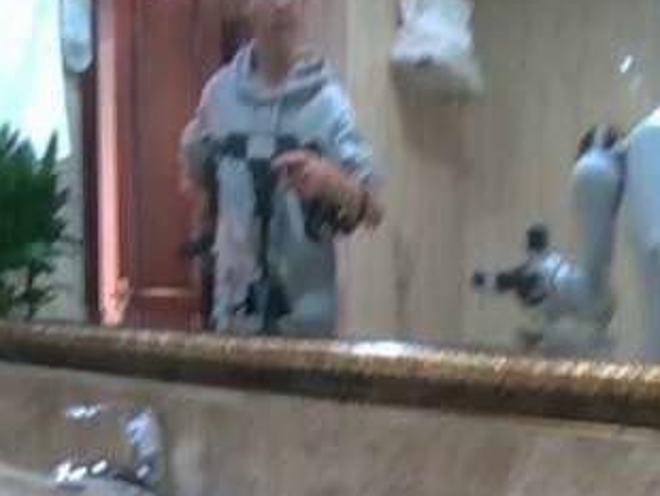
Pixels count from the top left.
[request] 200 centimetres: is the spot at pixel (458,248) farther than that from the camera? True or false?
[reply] True
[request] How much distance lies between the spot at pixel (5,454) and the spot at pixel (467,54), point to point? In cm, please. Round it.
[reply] Looks like 192 centimetres.
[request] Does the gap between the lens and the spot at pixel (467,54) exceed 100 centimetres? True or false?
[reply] True
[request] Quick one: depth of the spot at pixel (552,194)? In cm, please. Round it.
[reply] I'd estimate 257 centimetres.
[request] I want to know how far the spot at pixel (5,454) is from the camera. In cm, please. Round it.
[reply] 116 centimetres.
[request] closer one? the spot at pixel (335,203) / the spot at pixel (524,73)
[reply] Going with the spot at pixel (335,203).
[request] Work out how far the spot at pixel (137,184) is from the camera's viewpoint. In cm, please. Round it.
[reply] The depth is 256 centimetres.
